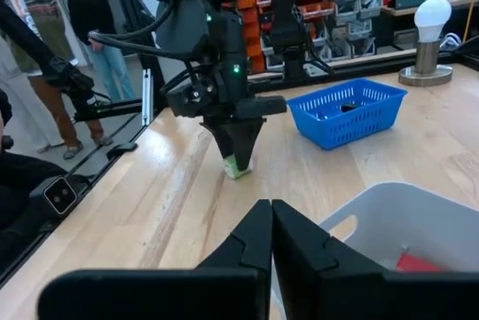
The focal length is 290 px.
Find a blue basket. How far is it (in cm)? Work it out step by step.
Pixel: (332, 127)
Edges: (298, 128), (406, 92)
Apparent span = sqrt((406 - 298)**2 + (128 - 92)**2) = 114 px
True span ~ 16.7 cm
Depth = focal length * true span / apparent span = 290 * 16.7 / 114 = 42.5 cm
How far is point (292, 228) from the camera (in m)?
0.079
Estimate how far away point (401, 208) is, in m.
0.222
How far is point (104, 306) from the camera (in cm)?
3.5
